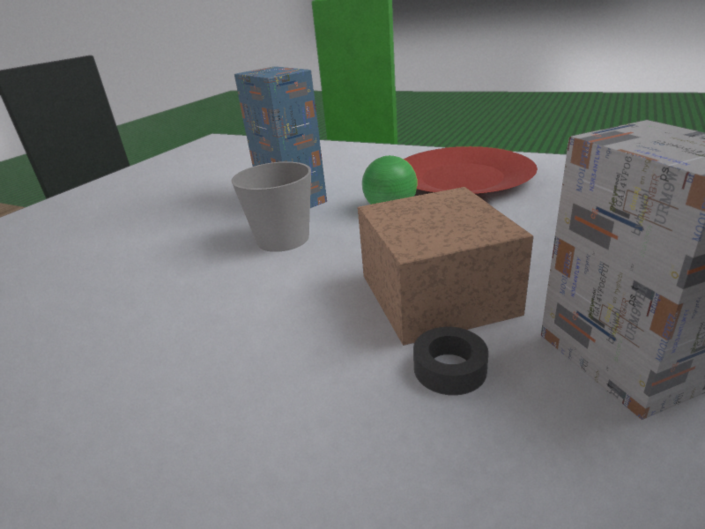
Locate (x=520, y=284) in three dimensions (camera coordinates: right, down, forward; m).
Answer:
(0.138, 0.016, 0.386)

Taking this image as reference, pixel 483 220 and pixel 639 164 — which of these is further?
pixel 483 220

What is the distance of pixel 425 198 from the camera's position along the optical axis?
44.7 cm

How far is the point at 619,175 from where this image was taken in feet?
0.89

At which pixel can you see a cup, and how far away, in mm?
(276, 205), 509 mm

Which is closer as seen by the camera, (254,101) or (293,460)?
(293,460)

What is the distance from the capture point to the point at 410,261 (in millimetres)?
348

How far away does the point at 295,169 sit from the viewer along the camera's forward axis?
0.57 m

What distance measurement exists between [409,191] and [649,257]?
1.126ft

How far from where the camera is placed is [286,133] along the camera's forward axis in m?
0.59

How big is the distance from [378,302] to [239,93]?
35.9cm

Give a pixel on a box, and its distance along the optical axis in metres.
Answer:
[282, 121], 0.578 metres

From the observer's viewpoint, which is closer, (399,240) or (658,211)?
(658,211)

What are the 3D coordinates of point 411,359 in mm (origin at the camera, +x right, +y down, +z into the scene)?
(46, 75, 371)

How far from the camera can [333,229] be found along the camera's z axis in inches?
23.11

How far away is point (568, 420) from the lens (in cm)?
30.8

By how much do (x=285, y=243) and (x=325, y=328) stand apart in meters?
0.16

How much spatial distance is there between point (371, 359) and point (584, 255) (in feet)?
0.57

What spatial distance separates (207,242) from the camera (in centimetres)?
58.8
